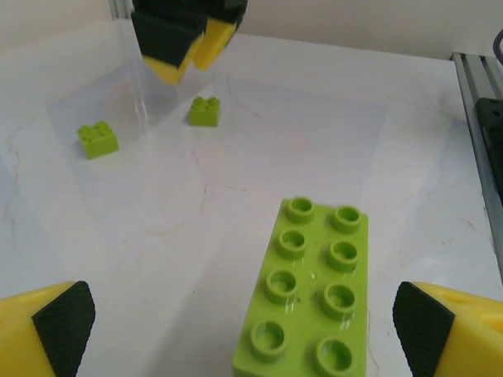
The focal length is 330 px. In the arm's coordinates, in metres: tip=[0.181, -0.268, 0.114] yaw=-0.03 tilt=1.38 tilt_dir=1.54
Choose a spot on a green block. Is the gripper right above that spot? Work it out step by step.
Green block: at (305, 325)
Where the gripper would land: (243, 298)
Offset right in the image: about 0.015 m
Offset up in the image: about -0.010 m
Image right, in the arm's axes = (cos(yaw), sin(yaw)) = (cos(-0.03), sin(-0.03)) = (1.000, -0.030)
Image up, in the arm's axes = (-sin(yaw), cos(yaw)) = (0.030, 1.000)
Move = offset right * image right + offset up * image up = 0.015 * (1.000, -0.030) + (-0.010) * (0.030, 1.000) = (0.015, -0.010) m
Target = tip + move = (0.181, -0.268) + (0.015, -0.010) = (0.196, -0.278) m
Length of the move = sqrt(0.015^2 + (-0.010)^2) = 0.018 m
Lined up (within 0.02 m)? 0.018 < 0.02, so yes
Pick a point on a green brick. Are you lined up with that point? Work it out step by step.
Green brick: at (203, 113)
Where the gripper would land: (243, 298)
Offset right in the image: about -0.042 m
Offset up in the image: about 0.281 m
Image right, in the arm's axes = (cos(yaw), sin(yaw)) = (cos(-0.03), sin(-0.03)) = (1.000, -0.030)
Image up, in the arm's axes = (-sin(yaw), cos(yaw)) = (0.030, 1.000)
Move = offset right * image right + offset up * image up = -0.042 * (1.000, -0.030) + 0.281 * (0.030, 1.000) = (-0.034, 0.282) m
Target = tip + move = (0.181, -0.268) + (-0.034, 0.282) = (0.147, 0.014) m
Length of the move = sqrt((-0.034)^2 + 0.282^2) = 0.284 m
Lined up (within 0.02 m)? 0.284 >= 0.02, so no
